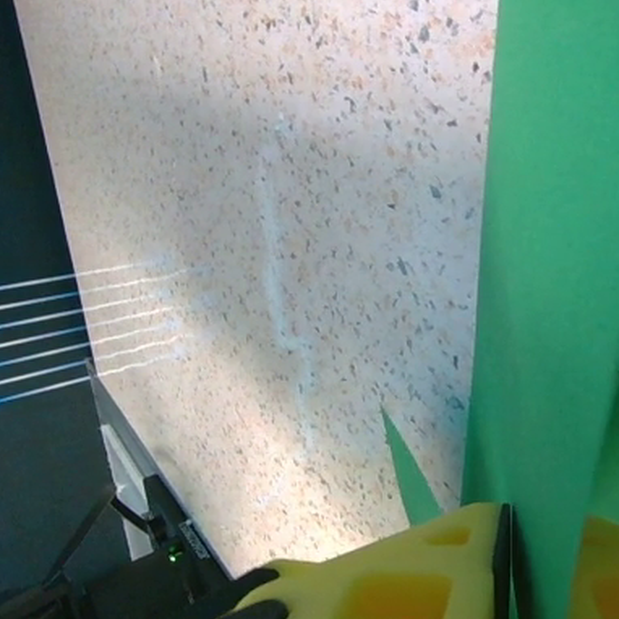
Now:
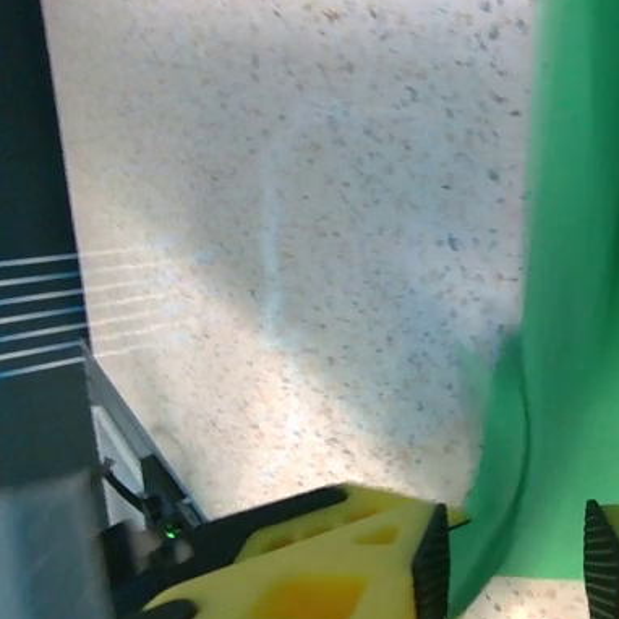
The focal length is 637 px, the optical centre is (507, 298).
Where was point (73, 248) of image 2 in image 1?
[70, 268]
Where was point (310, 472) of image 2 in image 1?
[292, 501]
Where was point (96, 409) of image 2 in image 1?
[105, 428]
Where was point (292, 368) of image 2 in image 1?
[267, 395]
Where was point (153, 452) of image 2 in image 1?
[155, 472]
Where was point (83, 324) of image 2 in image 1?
[86, 343]
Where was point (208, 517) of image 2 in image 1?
[208, 539]
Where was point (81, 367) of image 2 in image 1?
[88, 385]
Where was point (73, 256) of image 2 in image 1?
[71, 276]
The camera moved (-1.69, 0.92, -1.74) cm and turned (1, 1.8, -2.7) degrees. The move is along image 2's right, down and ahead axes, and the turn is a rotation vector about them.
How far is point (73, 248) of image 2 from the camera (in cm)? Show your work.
In image 1: (70, 268)
Lens distortion: too large to triangulate
Depth ≈ 60.5 cm
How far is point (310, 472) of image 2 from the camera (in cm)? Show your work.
In image 1: (292, 501)
Lens distortion: small
Without the rotation = (292, 501) rotated by (-1, -1.8, 2.7) degrees = (258, 505)
Disparity in x = 258 − 310 = -52 px
Pixels from centre = 258 − 507 = -249 px
Depth = (focal length × move right − pixels from centre × move ahead) ÷ disparity = (637 × (-1.69) − (-249) × (-1.74)) ÷ (-52) = (-1076.53 − 433.26) ÷ (-52) = -1509.79 ÷ (-52) = 29.0 cm
